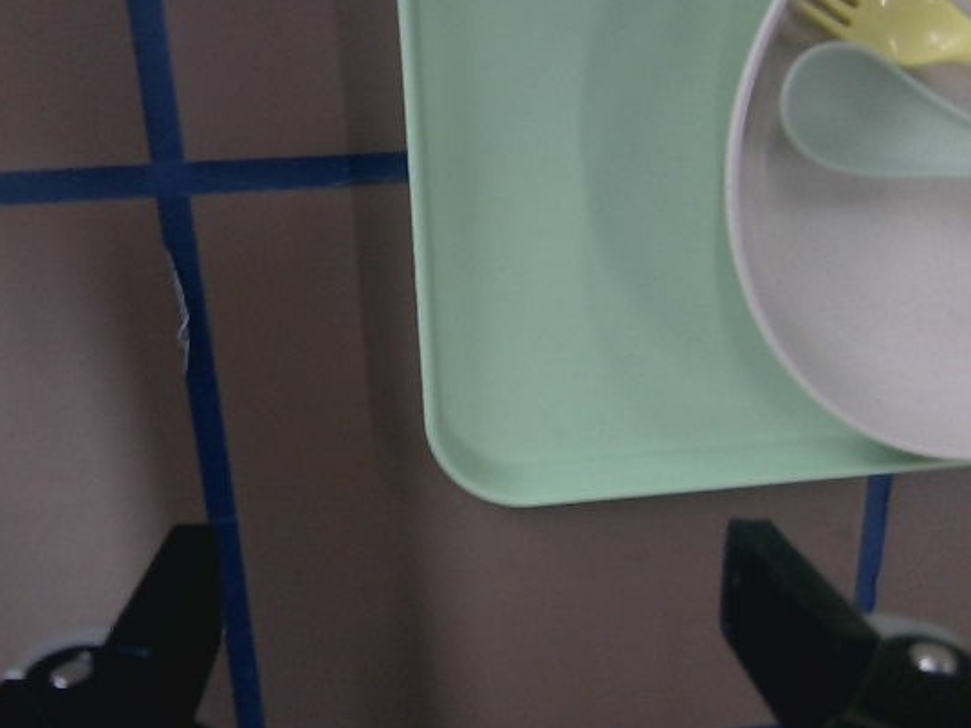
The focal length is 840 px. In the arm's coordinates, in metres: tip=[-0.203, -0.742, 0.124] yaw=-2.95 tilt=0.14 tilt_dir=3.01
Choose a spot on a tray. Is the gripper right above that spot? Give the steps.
Tray: at (576, 268)
Going straight down, the gripper lands at: (402, 366)
Gap right in the image: about 0.057 m
Gap up in the image: about 0.031 m
Image right, in the arm's axes = (cos(yaw), sin(yaw)) = (cos(-2.95), sin(-2.95)) = (-0.982, -0.190)
Image up, in the arm's axes = (-sin(yaw), cos(yaw)) = (0.190, -0.982)
Move = gap right * image right + gap up * image up = 0.057 * (-0.982, -0.190) + 0.031 * (0.190, -0.982) = (-0.050, -0.041) m
New position = tip + move = (-0.203, -0.742) + (-0.050, -0.041) = (-0.253, -0.783) m
Distance to move = sqrt((-0.050)^2 + (-0.041)^2) = 0.065 m
Lined up (within 0.02 m)? 0.065 >= 0.02, so no
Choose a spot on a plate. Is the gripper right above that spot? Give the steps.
Plate: at (863, 306)
Going straight down, the gripper lands at: (402, 366)
Gap right in the image: about 0.157 m
Gap up in the image: about 0.014 m
Image right, in the arm's axes = (cos(yaw), sin(yaw)) = (cos(-2.95), sin(-2.95)) = (-0.982, -0.190)
Image up, in the arm's axes = (-sin(yaw), cos(yaw)) = (0.190, -0.982)
Move = gap right * image right + gap up * image up = 0.157 * (-0.982, -0.190) + 0.014 * (0.190, -0.982) = (-0.152, -0.044) m
New position = tip + move = (-0.203, -0.742) + (-0.152, -0.044) = (-0.355, -0.786) m
Distance to move = sqrt((-0.152)^2 + (-0.044)^2) = 0.158 m
Lined up (within 0.02 m)? 0.158 >= 0.02, so no
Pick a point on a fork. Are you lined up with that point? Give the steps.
Fork: at (890, 18)
Going straight down, the gripper lands at: (402, 366)
Gap right in the image: about 0.148 m
Gap up in the image: about 0.106 m
Image right, in the arm's axes = (cos(yaw), sin(yaw)) = (cos(-2.95), sin(-2.95)) = (-0.982, -0.190)
Image up, in the arm's axes = (-sin(yaw), cos(yaw)) = (0.190, -0.982)
Move = gap right * image right + gap up * image up = 0.148 * (-0.982, -0.190) + 0.106 * (0.190, -0.982) = (-0.125, -0.132) m
New position = tip + move = (-0.203, -0.742) + (-0.125, -0.132) = (-0.328, -0.874) m
Distance to move = sqrt((-0.125)^2 + (-0.132)^2) = 0.182 m
Lined up (within 0.02 m)? 0.182 >= 0.02, so no
